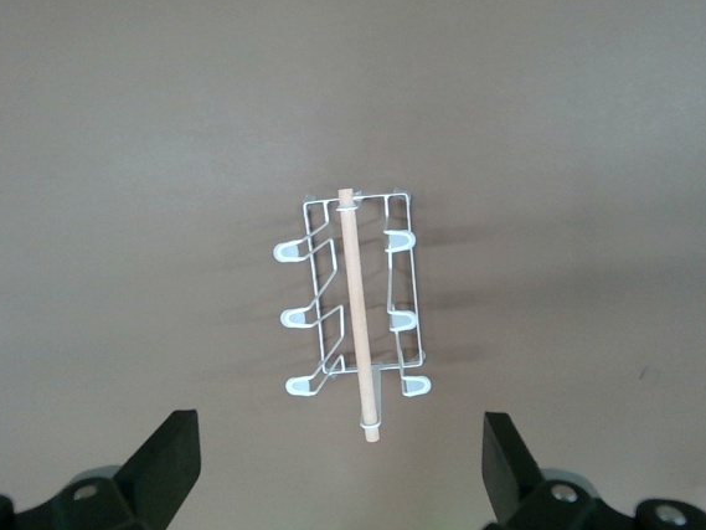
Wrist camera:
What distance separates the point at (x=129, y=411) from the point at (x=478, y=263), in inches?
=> I'd say 20.4 inches.
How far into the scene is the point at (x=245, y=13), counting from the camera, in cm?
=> I'd say 58.1 centimetres.
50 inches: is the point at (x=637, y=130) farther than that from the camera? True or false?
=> false
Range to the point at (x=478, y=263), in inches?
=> 24.2 inches, roughly.
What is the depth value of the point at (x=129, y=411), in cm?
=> 67.9 centimetres, roughly.
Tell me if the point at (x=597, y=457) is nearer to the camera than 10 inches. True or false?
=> false
